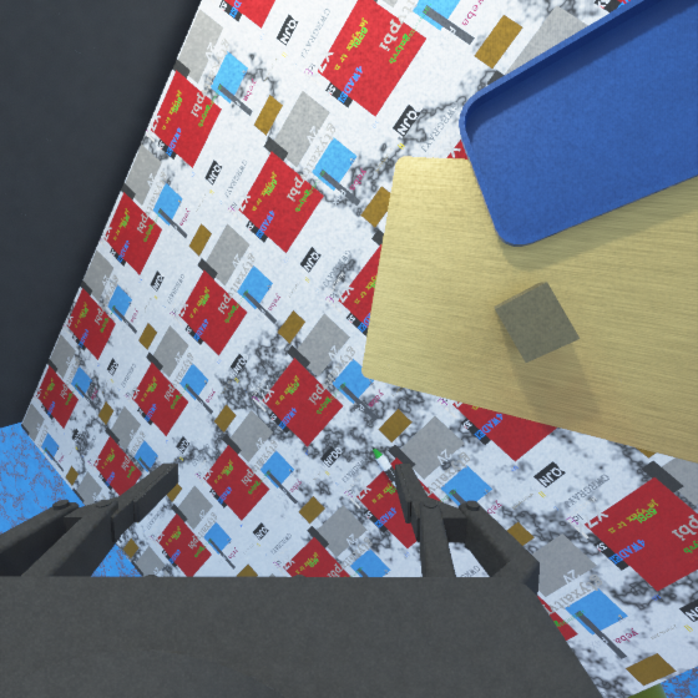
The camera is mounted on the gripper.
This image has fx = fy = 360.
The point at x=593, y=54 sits 28.7 cm from the camera.
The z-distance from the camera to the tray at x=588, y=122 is 29.5 cm.
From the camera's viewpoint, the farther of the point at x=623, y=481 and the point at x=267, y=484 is the point at x=267, y=484.
